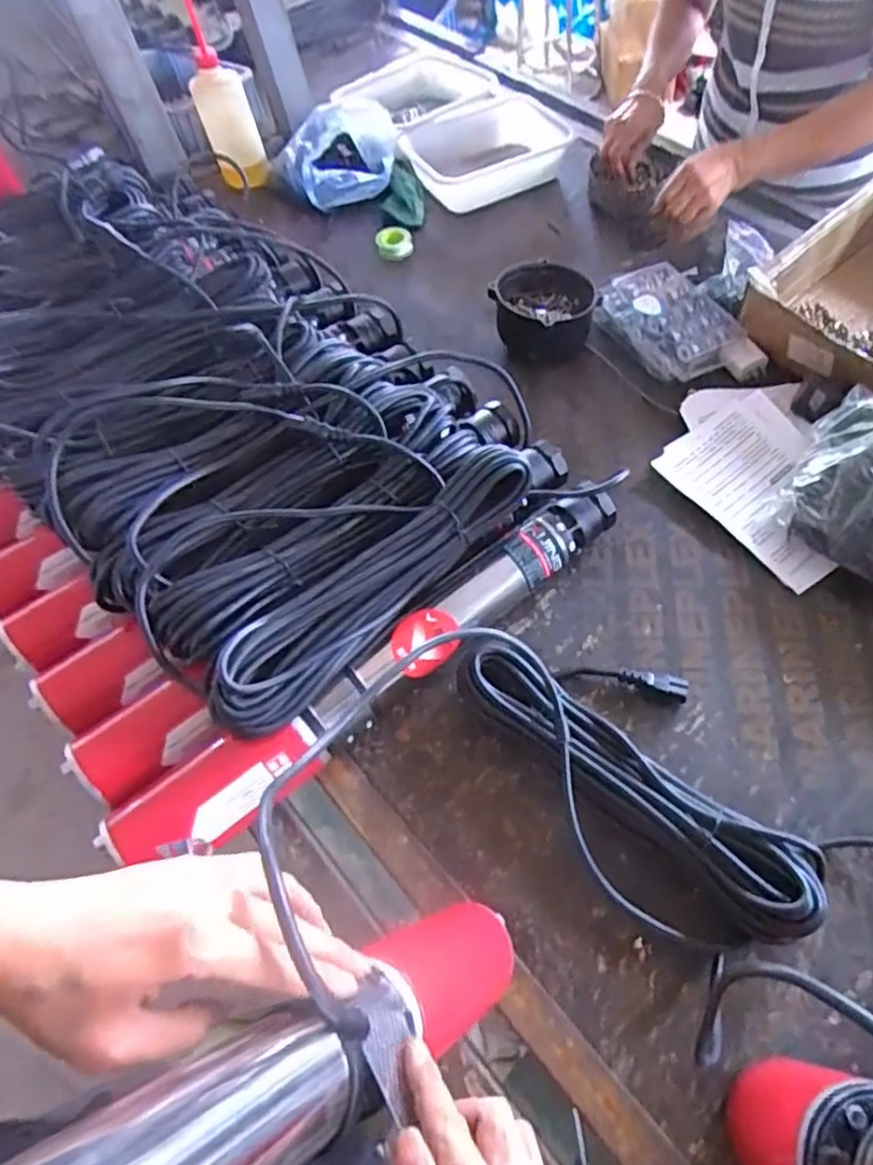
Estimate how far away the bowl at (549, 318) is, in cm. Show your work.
Edge pixels: (488, 297), (597, 297)
True size ≈ 14.3 cm
Apparent size = 597 - 488 = 109 px
Focal length ≈ 680 px
Depth = focal length * true size / apparent size = 680 * 14.3 / 109 = 89.2 cm
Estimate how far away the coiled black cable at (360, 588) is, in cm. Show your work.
Edge pixels: (213, 714), (529, 468)
True size ≈ 35.3 cm
Apparent size = sqrt((529 - 213)^2 + (714 - 468)^2) = 400 px
Depth = focal length * true size / apparent size = 680 * 35.3 / 400 = 60.0 cm
